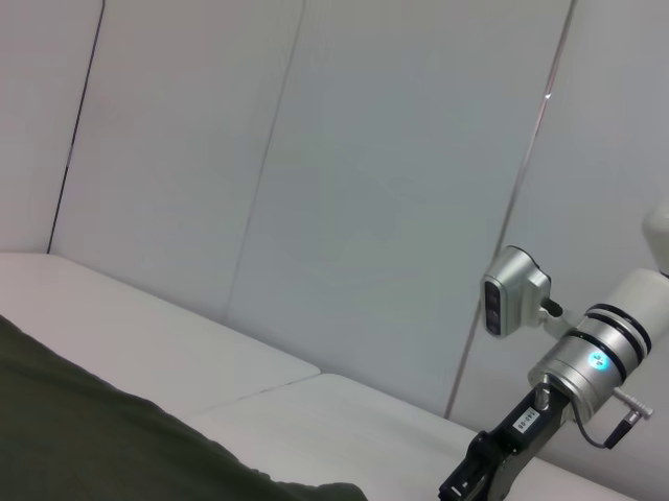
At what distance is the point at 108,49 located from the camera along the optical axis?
41.00 inches

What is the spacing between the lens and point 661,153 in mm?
715

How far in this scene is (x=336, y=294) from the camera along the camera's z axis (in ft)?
2.904

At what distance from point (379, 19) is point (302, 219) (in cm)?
28.9

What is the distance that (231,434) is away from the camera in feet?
1.965

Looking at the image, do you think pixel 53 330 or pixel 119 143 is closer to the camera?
pixel 53 330

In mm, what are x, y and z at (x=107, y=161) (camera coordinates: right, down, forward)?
(-360, -153, 1048)

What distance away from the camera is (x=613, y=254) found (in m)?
0.736

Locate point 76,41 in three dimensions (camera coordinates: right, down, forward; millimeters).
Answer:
(-388, -331, 995)

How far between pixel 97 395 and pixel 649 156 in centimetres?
63.5

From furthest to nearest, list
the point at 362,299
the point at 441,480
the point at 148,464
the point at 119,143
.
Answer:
the point at 119,143 > the point at 362,299 > the point at 441,480 > the point at 148,464

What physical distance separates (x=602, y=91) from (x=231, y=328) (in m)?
0.592

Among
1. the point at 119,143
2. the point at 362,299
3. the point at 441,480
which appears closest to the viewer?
the point at 441,480

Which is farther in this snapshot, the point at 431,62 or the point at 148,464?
the point at 431,62

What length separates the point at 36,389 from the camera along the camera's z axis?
0.582 metres

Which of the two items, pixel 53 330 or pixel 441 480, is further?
pixel 53 330

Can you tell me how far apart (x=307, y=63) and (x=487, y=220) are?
33.6cm

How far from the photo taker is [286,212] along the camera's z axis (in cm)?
91.5

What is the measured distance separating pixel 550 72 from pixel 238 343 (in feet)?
1.756

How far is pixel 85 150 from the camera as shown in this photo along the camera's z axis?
3.498 feet

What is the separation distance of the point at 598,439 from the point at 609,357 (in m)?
0.279

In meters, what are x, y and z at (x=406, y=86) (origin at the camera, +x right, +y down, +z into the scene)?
(0.103, -0.221, 0.838)

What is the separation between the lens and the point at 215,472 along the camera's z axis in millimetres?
511
